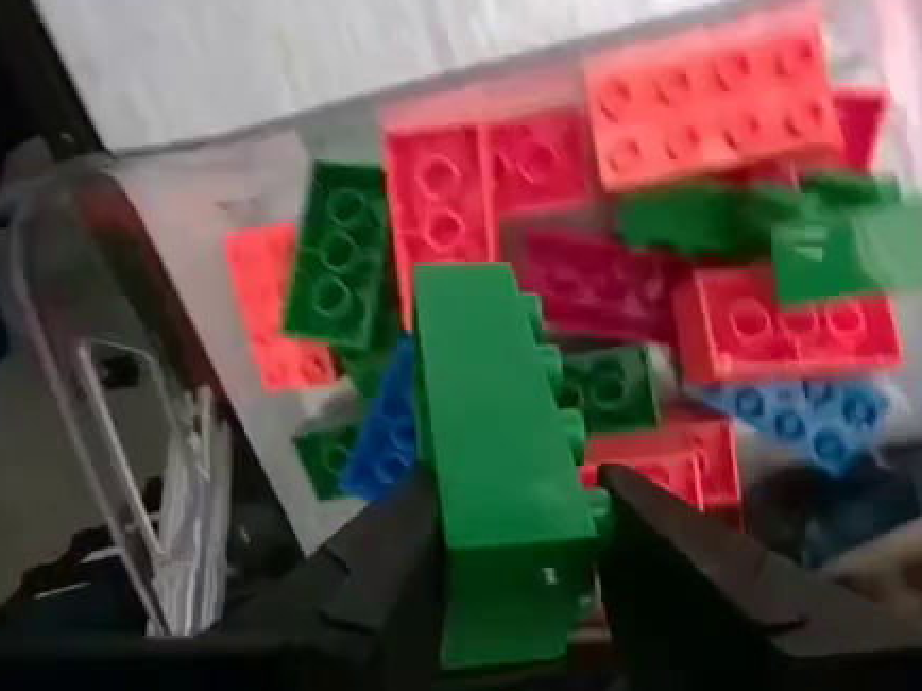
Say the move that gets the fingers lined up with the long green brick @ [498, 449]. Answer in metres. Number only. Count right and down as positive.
-0.006, -0.013
